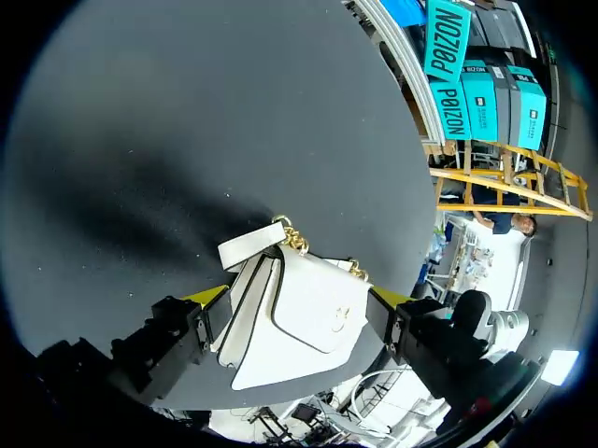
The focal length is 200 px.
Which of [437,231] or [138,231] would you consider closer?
[138,231]

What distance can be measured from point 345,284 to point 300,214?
0.293 feet

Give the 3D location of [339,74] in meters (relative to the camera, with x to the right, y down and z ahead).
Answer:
(0.057, -0.205, 0.214)

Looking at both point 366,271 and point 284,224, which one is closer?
point 284,224

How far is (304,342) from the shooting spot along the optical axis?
165 millimetres

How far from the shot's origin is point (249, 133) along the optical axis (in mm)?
159

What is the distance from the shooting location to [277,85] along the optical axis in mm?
165

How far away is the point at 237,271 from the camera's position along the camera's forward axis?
0.560 ft

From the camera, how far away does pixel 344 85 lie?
223 millimetres

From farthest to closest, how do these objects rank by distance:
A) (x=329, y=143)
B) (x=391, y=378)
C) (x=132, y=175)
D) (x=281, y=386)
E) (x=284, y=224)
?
(x=391, y=378)
(x=281, y=386)
(x=329, y=143)
(x=284, y=224)
(x=132, y=175)

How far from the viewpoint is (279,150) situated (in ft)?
0.597

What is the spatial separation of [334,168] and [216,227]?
0.501 ft

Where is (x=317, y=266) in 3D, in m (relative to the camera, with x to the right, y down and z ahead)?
(0.016, 0.039, 0.170)

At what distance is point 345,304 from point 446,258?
507.3 centimetres

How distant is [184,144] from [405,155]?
415 millimetres

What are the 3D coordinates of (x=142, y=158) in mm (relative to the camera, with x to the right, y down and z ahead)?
(-116, -48, 107)

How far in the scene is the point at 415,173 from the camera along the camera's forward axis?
422mm

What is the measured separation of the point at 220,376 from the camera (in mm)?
177

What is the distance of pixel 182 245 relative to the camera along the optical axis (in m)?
0.140

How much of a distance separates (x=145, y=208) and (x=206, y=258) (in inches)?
2.63

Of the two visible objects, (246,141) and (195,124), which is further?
(246,141)

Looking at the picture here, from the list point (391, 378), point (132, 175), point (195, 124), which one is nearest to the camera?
point (132, 175)

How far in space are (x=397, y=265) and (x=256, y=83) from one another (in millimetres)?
463
